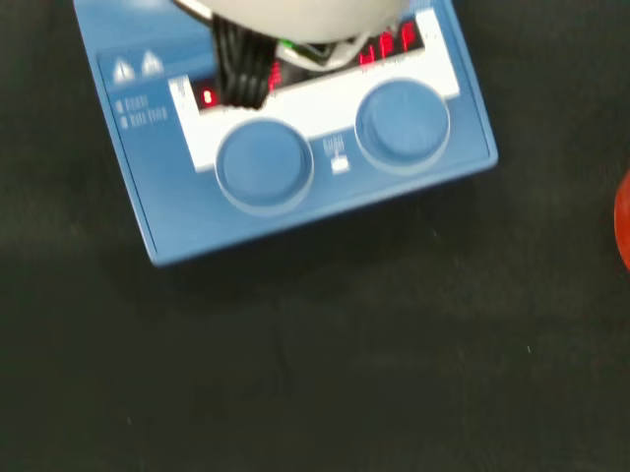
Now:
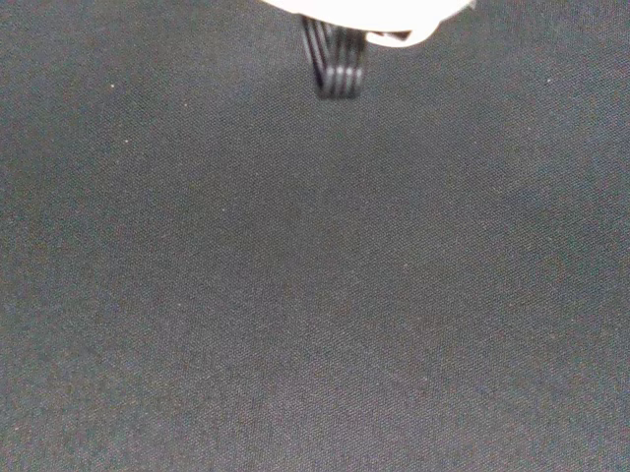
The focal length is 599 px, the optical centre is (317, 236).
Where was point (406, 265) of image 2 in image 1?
out of view
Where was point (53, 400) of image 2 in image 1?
out of view
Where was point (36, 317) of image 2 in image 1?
out of view
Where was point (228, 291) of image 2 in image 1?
out of view
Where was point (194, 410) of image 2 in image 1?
out of view
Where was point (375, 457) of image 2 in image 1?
out of view
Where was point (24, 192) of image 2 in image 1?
out of view
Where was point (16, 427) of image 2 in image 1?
out of view
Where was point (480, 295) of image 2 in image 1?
out of view
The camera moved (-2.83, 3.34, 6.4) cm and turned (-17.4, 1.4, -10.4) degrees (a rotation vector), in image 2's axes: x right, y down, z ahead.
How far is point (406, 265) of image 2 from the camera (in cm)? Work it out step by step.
In image 1: out of view, so can't triangulate
Depth ~ 19.6 cm
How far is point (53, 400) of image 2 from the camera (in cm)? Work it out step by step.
In image 1: out of view, so can't triangulate
Depth ~ 18.7 cm
